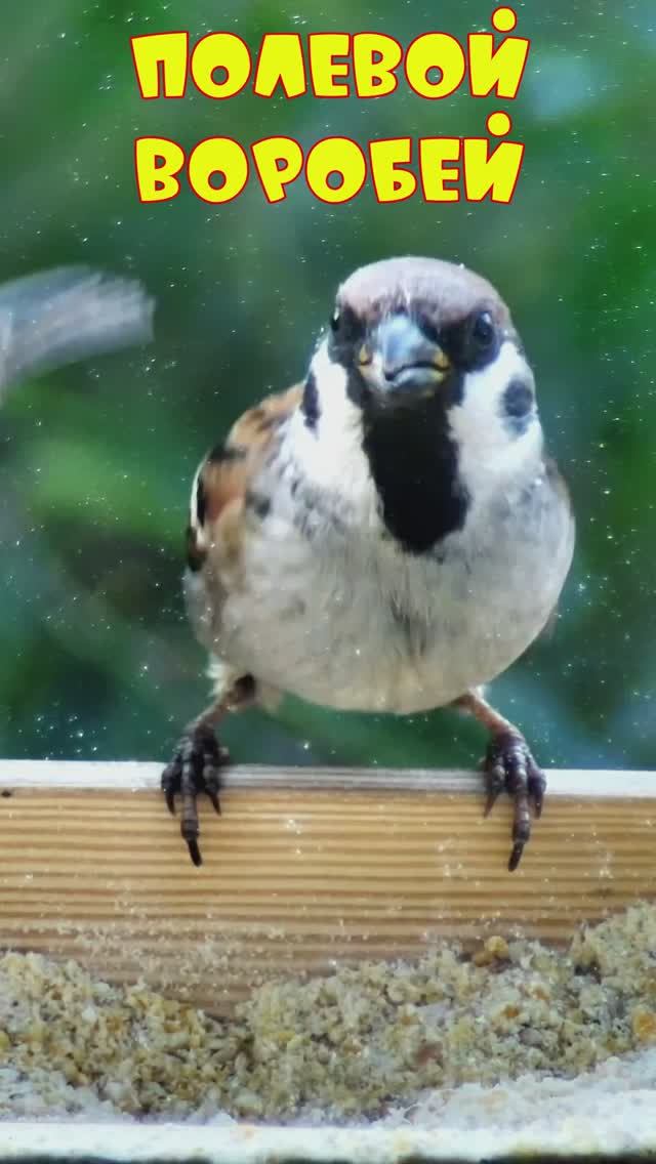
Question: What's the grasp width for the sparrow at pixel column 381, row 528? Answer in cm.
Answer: 6.1 cm.

